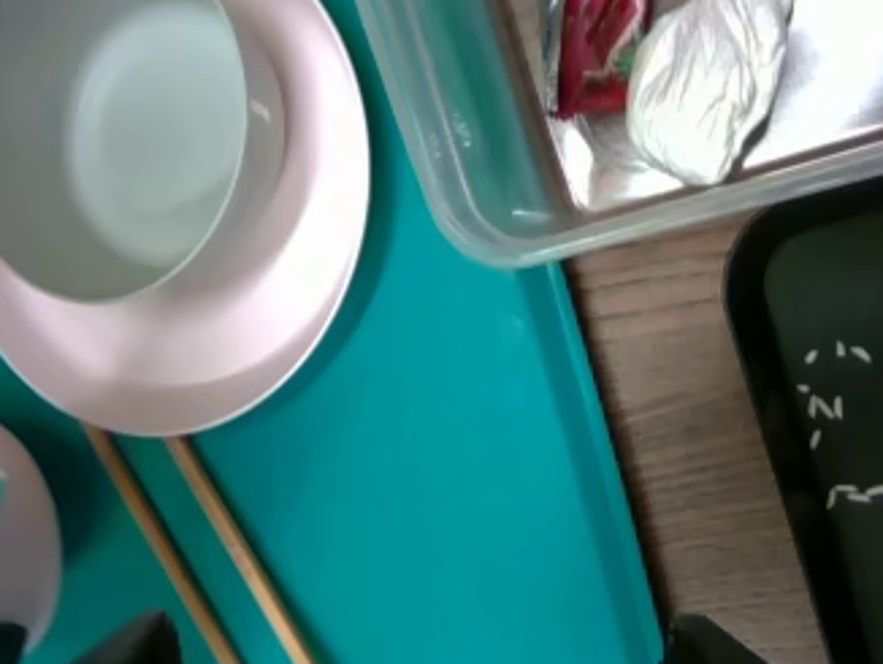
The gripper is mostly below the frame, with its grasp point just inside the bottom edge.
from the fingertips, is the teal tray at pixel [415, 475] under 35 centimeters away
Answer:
yes
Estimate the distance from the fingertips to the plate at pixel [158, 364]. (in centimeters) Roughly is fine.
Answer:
26 centimeters
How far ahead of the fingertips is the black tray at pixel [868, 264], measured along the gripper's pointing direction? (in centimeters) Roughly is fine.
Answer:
17 centimeters
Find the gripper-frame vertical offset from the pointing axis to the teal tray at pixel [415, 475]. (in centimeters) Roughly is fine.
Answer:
down: 10 centimeters
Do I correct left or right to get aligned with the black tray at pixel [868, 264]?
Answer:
right
